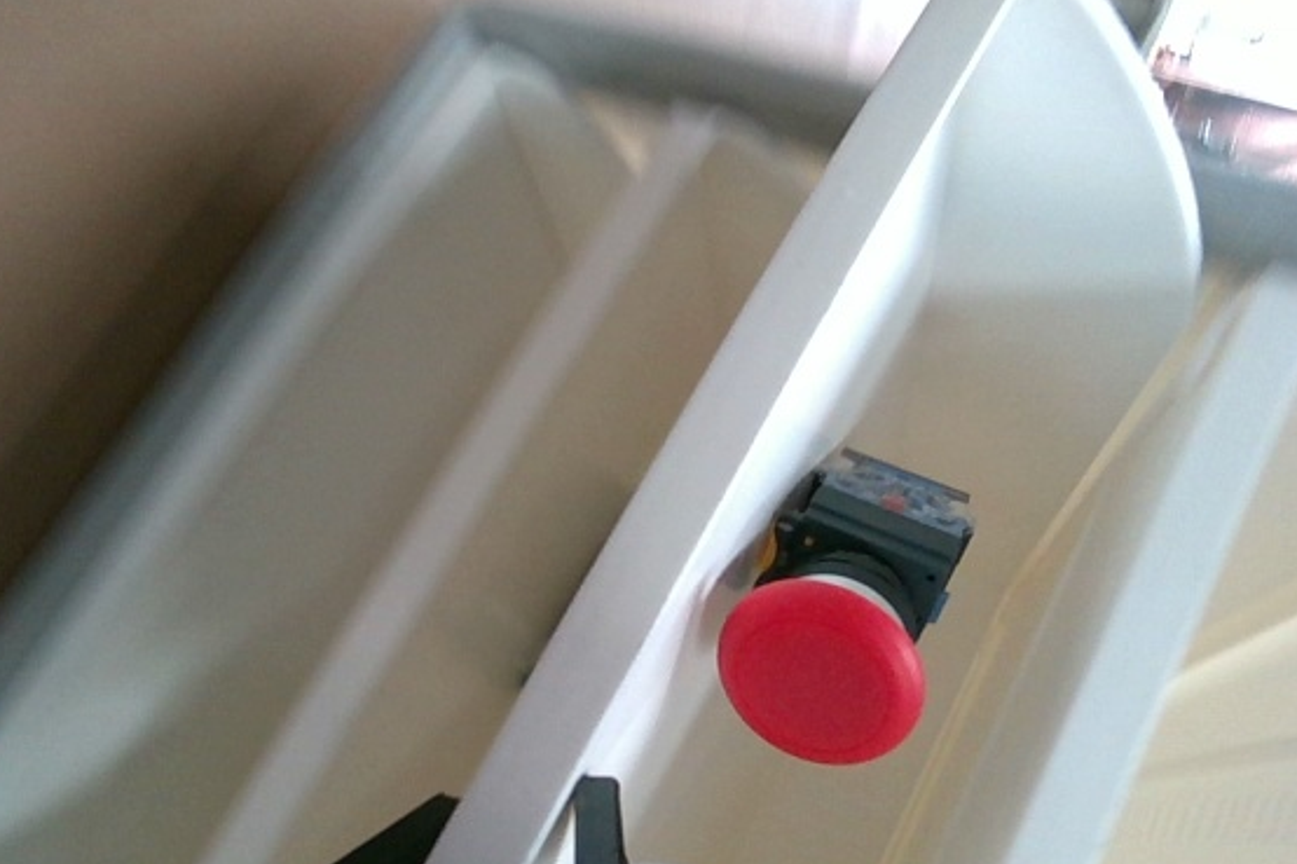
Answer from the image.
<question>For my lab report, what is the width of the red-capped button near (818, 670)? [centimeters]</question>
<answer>4 centimetres</answer>
